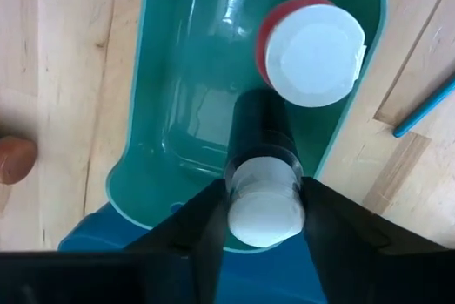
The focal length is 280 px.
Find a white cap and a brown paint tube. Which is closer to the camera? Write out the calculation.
White cap: pixel (316, 48), depth: about 7.4 cm
Brown paint tube: pixel (1, 156), depth: about 18.6 cm
Comparison: 7.4 < 18.6
Closer to the camera: white cap
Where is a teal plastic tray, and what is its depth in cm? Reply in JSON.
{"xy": [196, 70], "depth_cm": 17.8}
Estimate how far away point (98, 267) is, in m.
0.04
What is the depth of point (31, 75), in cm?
19.0
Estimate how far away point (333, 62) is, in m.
0.07
